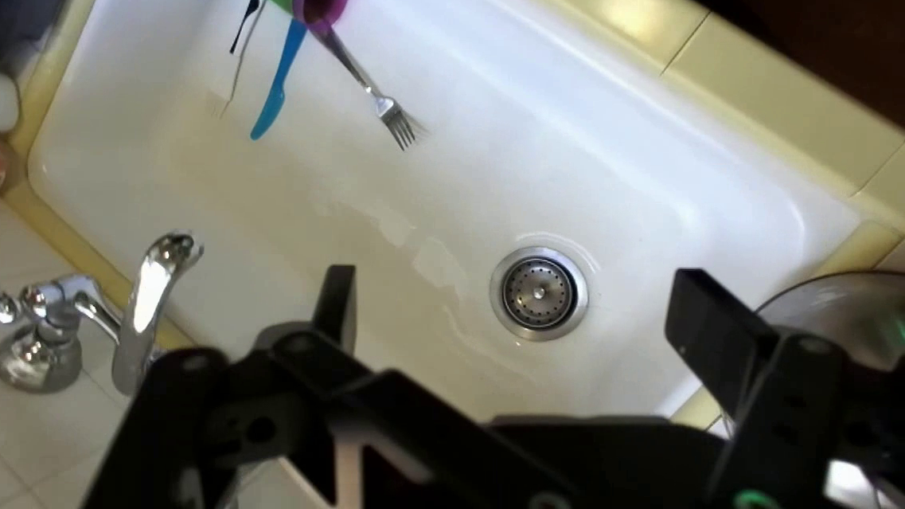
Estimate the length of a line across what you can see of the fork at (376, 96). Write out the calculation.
Actual size ~ 18.7 cm
Endpoints: (319, 21), (412, 142)
Size in pixels = sqrt((412 - 319)**2 + (142 - 21)**2) = 153 px
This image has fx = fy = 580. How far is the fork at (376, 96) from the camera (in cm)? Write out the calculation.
Depth = focal length * actual size / size in pixels = 580 * 18.7 / 153 = 70.9 cm
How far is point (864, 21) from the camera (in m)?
1.102
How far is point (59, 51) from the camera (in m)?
0.658
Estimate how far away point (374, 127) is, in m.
0.716
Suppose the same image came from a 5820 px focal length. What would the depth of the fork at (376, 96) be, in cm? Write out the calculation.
Depth = focal length * actual size / size in pixels = 5820 * 18.7 / 153 = 711.3 cm
